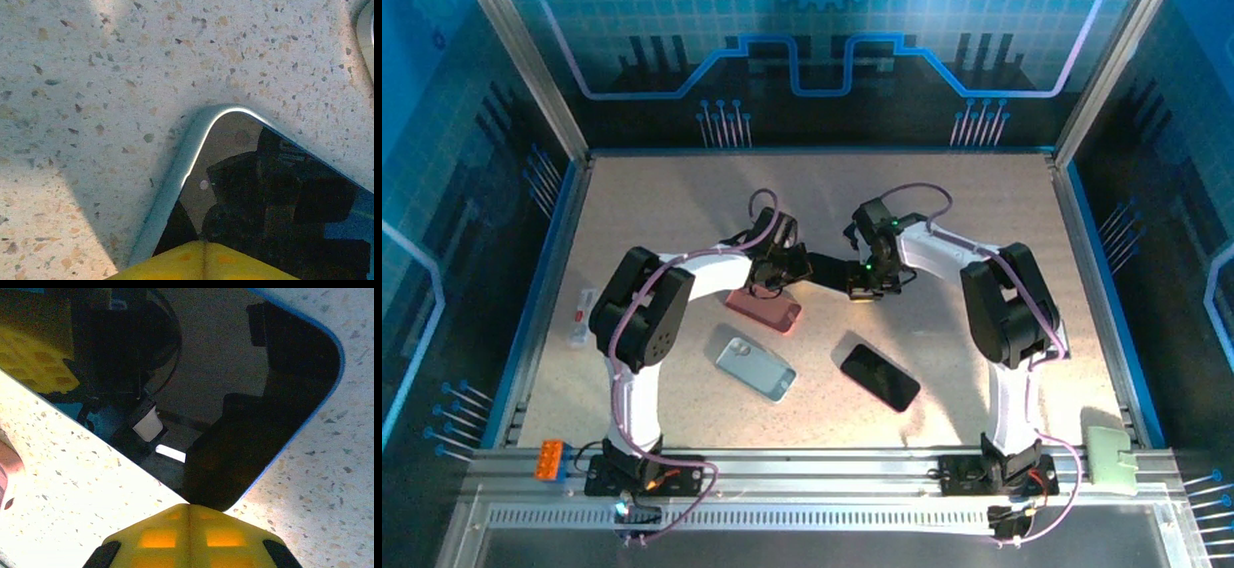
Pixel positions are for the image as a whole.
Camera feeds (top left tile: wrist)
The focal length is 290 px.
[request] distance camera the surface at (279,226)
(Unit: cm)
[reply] 10.8 centimetres
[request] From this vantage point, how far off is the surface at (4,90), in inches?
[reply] 3.0 inches
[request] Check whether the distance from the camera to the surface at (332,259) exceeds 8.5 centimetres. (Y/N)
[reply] Y
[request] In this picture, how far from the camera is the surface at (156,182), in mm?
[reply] 97 millimetres
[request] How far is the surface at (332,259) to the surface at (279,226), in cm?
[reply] 3.8 centimetres
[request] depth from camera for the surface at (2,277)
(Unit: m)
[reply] 0.077 metres
